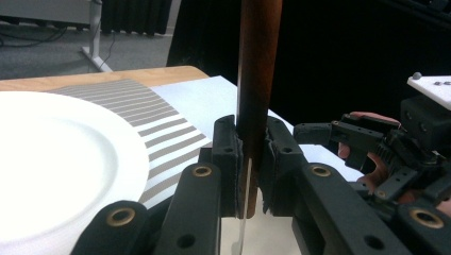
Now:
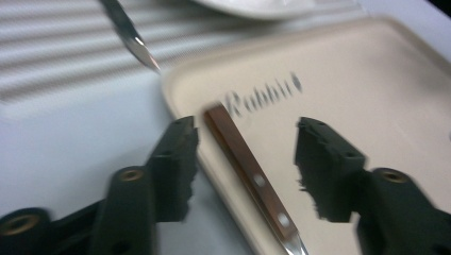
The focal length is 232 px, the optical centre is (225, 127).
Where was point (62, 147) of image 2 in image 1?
out of view
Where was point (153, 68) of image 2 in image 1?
out of view
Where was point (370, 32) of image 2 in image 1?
hidden
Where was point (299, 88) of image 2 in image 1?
out of view
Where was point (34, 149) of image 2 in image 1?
out of view
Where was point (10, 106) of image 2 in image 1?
out of view
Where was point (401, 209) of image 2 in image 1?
on the gripper
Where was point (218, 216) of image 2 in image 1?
out of view
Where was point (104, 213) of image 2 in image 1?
on the gripper
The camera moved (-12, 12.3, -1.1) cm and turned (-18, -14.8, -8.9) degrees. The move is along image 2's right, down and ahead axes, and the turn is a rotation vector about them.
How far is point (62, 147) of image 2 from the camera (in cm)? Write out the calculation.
Same point in image 1: out of view, so can't triangulate
Estimated depth ≈ 13.4 cm
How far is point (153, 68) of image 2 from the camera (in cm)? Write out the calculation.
Same point in image 1: out of view, so can't triangulate
Estimated depth ≈ 18.2 cm
